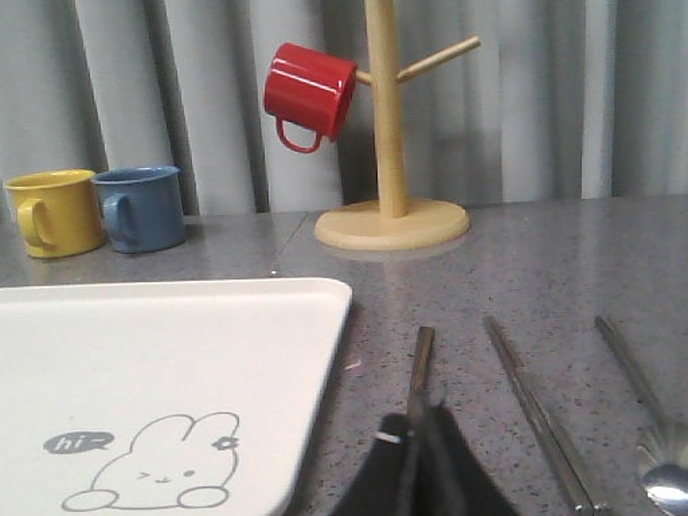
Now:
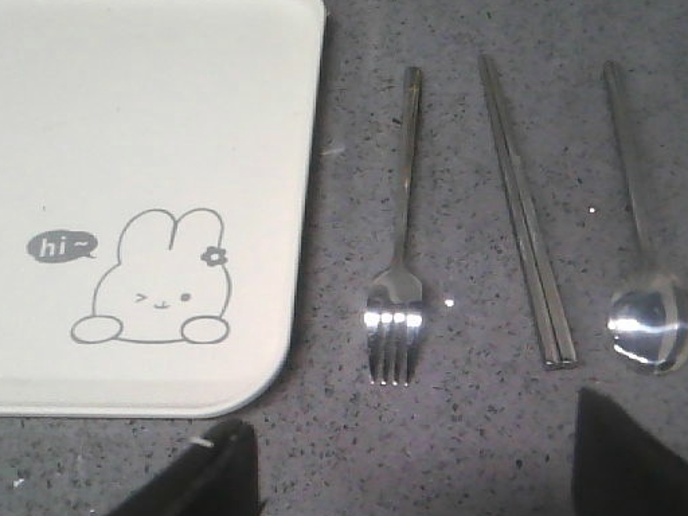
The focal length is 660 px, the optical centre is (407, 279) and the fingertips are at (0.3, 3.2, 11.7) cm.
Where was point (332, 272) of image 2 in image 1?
[343, 453]
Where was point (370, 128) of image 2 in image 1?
[386, 360]
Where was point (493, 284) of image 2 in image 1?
[511, 456]
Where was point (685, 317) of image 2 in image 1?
out of view
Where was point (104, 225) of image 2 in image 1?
[124, 426]
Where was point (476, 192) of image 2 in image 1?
[487, 395]
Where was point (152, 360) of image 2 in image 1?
out of view
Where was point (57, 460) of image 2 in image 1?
out of view
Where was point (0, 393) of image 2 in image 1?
out of view
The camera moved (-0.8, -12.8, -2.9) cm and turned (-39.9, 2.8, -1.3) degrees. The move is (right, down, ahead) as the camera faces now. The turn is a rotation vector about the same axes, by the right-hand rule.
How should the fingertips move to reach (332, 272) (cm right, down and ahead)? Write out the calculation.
In image 1: (343, 453)
Lens distortion: small
Without the rotation = (343, 453) rotated by (39.9, -2.8, 1.3) degrees = (305, -33)
Parallax in y = -33 - 272 = -305 px
Pixels from centre = -33 - 279 = -312 px
Depth = (focal length * move down - pixels from centre * move ahead) / parallax = (660 * (-12.8) - (-312) * (-2.9)) / (-305) = (-8448 - 904.8) / (-305) = -9352.8 / (-305) = 30.7 cm
Right of the camera = (x - centre x) * depth / focal length = (332 - 407) * 30.7 / 660 = -3.5 cm
Down from the camera = (y - centre y) * depth / focal length = (272 - 279) * 30.7 / 660 = -0.3 cm
From the fingertips = (right, down, depth) - fingertips = (-3.5, -0.3, 30.7) - (0.3, 3.2, 11.7) = (-3.8, -3.5, 19.0) cm
Between the fingers? no
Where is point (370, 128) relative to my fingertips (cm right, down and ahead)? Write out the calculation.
In image 1: (386, 360)
Lens distortion: small
Without the rotation = (386, 360) rotated by (39.9, -2.8, 1.3) degrees = (349, -150)
Parallax in y = -150 - 128 = -278 px
Pixels from centre = -150 - 279 = -429 px
Depth = (focal length * move down - pixels from centre * move ahead) / parallax = (660 * (-12.8) - (-429) * (-2.9)) / (-278) = (-8448 - 1244.1) / (-278) = -9692.1 / (-278) = 34.9 cm
Right of the camera = (x - centre x) * depth / focal length = (370 - 407) * 34.9 / 660 = -2.0 cm
Down from the camera = (y - centre y) * depth / focal length = (128 - 279) * 34.9 / 660 = -8.0 cm
From the fingertips = (right, down, depth) - fingertips = (-2.0, -8.0, 34.9) - (0.3, 3.2, 11.7) = (-2.3, -11.2, 23.2) cm
Between the fingers? no
